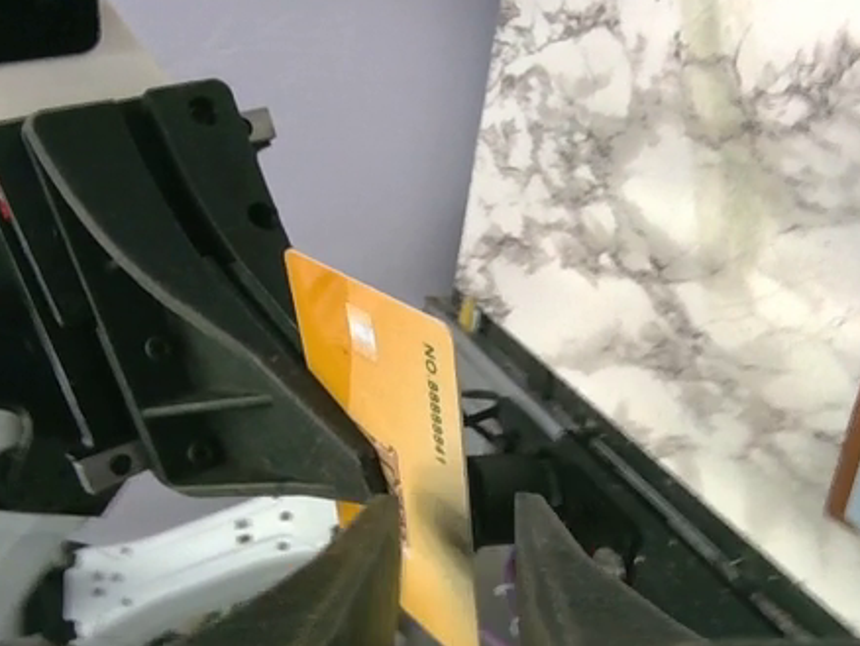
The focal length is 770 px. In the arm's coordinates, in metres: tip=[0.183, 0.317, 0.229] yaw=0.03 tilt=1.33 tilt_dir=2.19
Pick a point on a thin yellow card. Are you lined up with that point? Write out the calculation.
Thin yellow card: at (377, 352)
Spot straight below the gripper: (458, 508)
Error right in the picture ≈ 0.003 m
Error up in the picture ≈ 0.029 m
Picture right, in the arm's axes = (cos(yaw), sin(yaw)) = (cos(0.03), sin(0.03)) = (1.000, 0.030)
Picture up, in the arm's axes = (-sin(yaw), cos(yaw)) = (-0.030, 1.000)
Move = error right × picture right + error up × picture up = 0.003 × (1.000, 0.030) + 0.029 × (-0.030, 1.000) = (0.002, 0.029) m
Goal = tip + move = (0.183, 0.317) + (0.002, 0.029) = (0.185, 0.346) m
Distance to move = √(0.002² + 0.029²) = 0.029 m
Lined up (within 0.02 m)? 0.029 ≥ 0.02, so no
